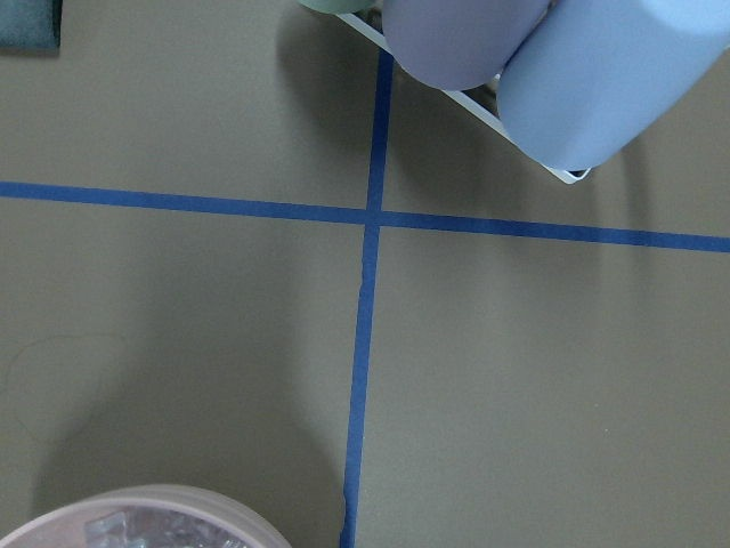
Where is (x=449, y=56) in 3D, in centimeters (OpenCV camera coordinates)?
(4.2, -10.8, 26.3)

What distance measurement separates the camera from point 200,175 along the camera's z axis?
348 millimetres

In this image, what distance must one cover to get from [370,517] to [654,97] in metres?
0.289

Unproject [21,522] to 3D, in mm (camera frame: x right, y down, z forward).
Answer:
(-224, 162, 340)

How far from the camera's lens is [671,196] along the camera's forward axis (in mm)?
353

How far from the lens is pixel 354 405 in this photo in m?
0.346

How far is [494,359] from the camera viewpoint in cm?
34.8

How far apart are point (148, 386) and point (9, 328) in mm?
99

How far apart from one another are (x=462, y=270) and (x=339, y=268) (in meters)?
0.082

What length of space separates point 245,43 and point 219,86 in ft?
0.109

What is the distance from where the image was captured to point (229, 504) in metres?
0.285

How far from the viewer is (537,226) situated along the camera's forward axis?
351 millimetres

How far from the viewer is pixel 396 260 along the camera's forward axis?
13.72 inches

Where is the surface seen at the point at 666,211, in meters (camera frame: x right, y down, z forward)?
(0.201, -0.041, 0.352)

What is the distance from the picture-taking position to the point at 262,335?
0.346 m

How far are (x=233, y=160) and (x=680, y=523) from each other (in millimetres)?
381

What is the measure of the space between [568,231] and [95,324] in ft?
1.042

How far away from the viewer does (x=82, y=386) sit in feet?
1.126
